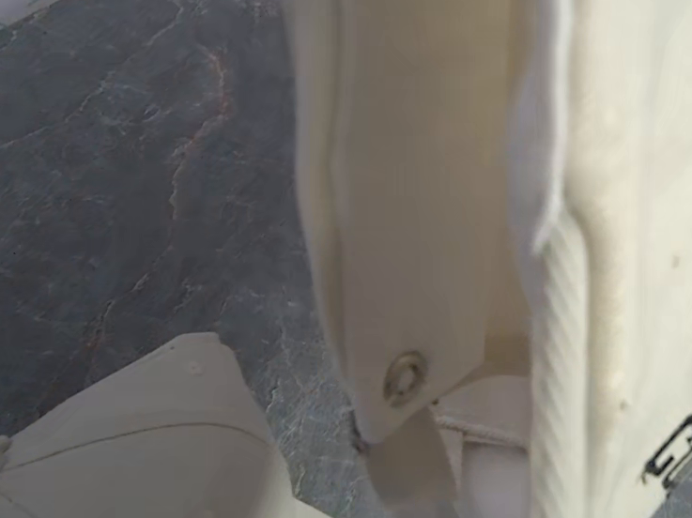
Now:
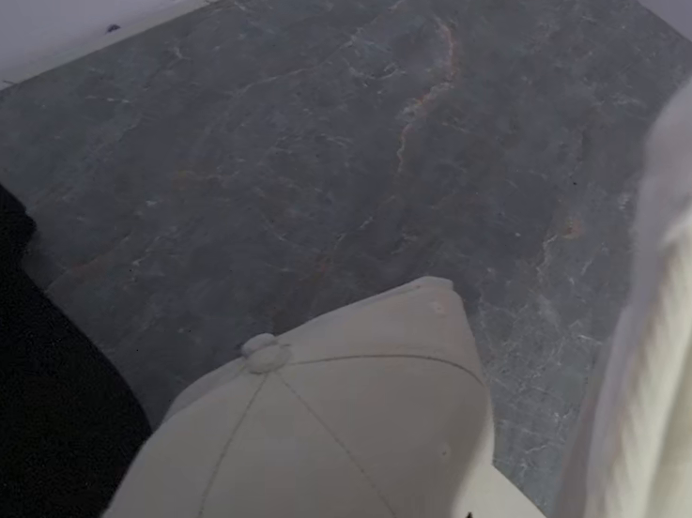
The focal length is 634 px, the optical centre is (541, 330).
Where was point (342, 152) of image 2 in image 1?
[103, 211]
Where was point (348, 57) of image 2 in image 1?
[100, 106]
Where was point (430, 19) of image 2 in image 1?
[194, 49]
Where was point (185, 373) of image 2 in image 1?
out of view
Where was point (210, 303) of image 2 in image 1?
out of view
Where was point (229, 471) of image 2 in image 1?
out of view
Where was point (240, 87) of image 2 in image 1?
out of view
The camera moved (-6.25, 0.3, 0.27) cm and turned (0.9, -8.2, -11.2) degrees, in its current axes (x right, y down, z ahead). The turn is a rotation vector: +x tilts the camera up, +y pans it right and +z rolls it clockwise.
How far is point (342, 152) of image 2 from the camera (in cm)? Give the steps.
Same point in image 1: (103, 211)
Lens distortion: small, but non-square pixels can throw off triangulation
Estimated depth ≈ 43.3 cm
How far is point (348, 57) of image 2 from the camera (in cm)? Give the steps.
Same point in image 1: (100, 106)
Lens distortion: small, but non-square pixels can throw off triangulation
Estimated depth ≈ 48.0 cm
